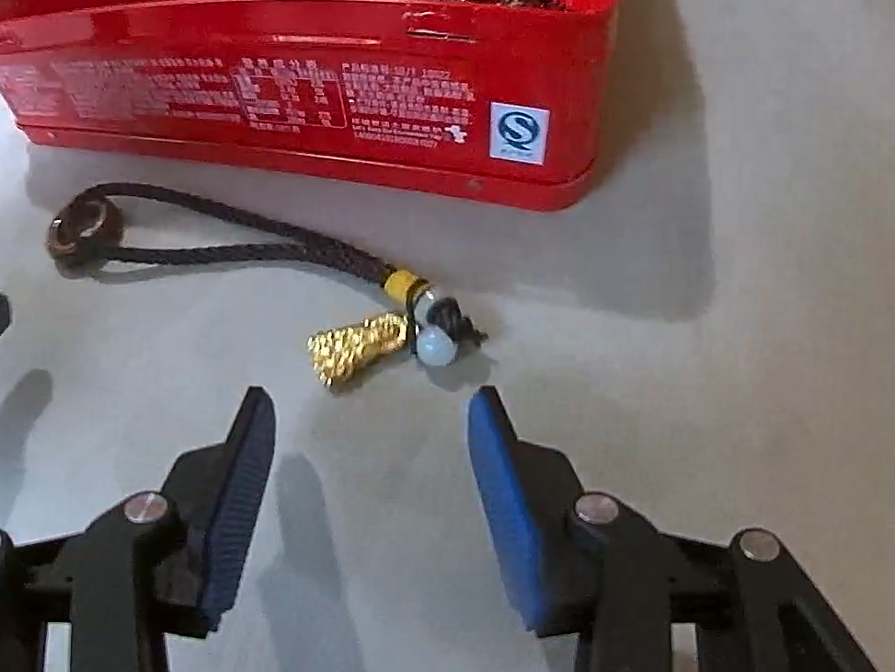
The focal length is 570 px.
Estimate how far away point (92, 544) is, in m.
0.065
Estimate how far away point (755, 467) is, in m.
0.110
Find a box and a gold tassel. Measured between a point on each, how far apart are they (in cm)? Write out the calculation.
Box: at (106, 46), depth ≈ 16.0 cm
Gold tassel: at (341, 353), depth ≈ 14.1 cm
Gap in the image plane ≈ 12.2 cm
Depth gap = 16.0 − 14.1 = 1.9 cm
Distance = √(gap in the image plane² + depth gap²) = √(12.2² + 1.9²) = 12.3 cm
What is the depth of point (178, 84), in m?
0.166
